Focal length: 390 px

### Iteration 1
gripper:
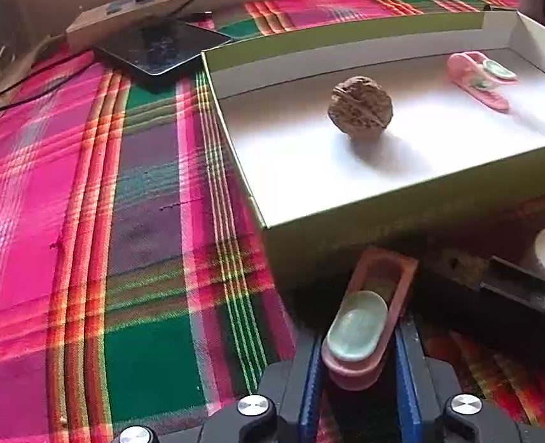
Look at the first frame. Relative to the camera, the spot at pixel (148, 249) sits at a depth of 167 mm.

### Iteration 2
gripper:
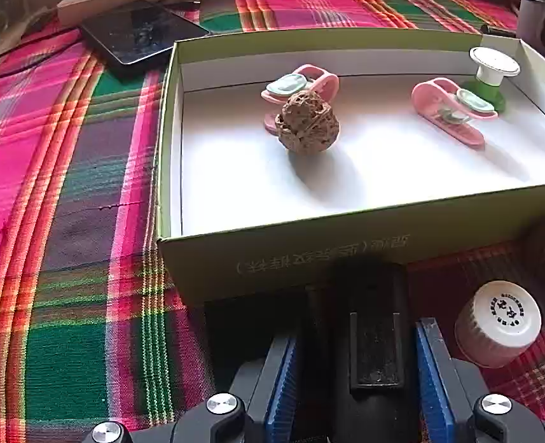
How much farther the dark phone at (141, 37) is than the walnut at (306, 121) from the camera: 113 mm.
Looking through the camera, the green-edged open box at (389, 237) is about 128 mm away.
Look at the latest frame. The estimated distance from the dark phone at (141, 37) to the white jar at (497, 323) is 308 mm.
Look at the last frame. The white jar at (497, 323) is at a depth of 108 mm.

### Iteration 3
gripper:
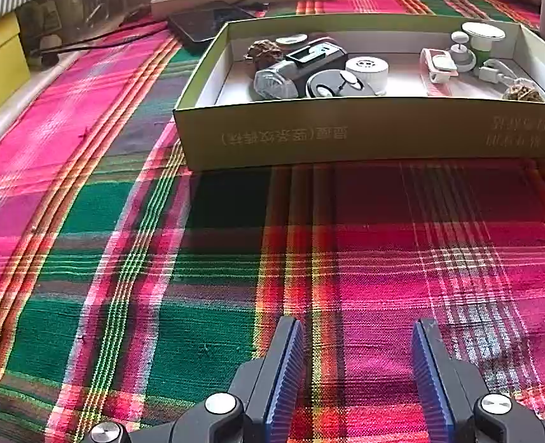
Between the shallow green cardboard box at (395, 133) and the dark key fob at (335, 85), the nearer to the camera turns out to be the shallow green cardboard box.
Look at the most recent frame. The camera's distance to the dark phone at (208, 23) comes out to 371 mm.
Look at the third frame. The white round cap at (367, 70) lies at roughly 222 mm from the camera.
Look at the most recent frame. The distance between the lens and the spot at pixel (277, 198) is 180 mm.
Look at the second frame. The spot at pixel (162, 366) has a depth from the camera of 124 mm.
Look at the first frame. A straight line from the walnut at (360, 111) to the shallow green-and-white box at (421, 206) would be 68 mm long.
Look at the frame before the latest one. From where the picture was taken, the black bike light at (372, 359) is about 104 mm away.
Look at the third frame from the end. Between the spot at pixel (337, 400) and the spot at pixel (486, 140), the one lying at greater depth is the spot at pixel (486, 140).
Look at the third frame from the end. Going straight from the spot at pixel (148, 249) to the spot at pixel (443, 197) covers 123 mm.
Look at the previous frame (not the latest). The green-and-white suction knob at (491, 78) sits 205 mm from the camera.
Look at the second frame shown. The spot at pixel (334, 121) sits 176 mm from the camera.
